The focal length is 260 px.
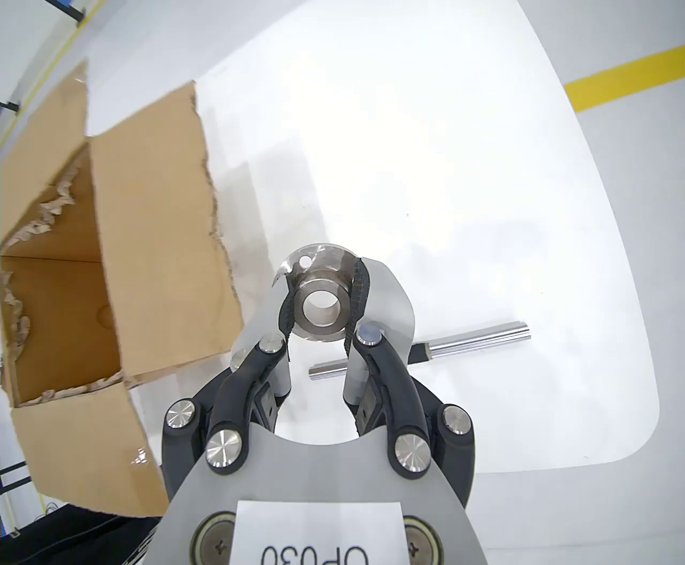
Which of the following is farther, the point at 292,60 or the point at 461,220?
the point at 292,60

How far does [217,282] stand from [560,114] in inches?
13.75

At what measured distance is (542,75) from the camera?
22.8 centimetres

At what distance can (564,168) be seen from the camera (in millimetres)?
221

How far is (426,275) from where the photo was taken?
266 mm

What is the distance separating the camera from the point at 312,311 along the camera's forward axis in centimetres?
11.7

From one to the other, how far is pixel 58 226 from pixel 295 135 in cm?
34.1

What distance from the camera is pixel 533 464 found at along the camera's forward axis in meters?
0.22

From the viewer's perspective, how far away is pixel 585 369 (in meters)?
0.21

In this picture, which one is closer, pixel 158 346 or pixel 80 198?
pixel 158 346

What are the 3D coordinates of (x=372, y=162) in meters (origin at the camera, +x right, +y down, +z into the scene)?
(0.050, -0.126, 0.291)

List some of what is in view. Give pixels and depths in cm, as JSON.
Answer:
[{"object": "flanged metal bushing", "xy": [320, 300], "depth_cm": 11.7}, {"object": "steel rod", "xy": [471, 339], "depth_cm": 24.5}]

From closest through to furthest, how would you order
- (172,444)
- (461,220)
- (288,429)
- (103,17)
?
(172,444)
(461,220)
(288,429)
(103,17)

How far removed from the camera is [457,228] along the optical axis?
25.6 cm

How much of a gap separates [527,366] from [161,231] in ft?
1.14

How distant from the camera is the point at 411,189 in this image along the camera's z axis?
27.5cm

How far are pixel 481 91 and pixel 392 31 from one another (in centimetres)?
13.5

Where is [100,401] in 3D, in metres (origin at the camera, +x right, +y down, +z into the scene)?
(-0.201, 0.115, 0.215)
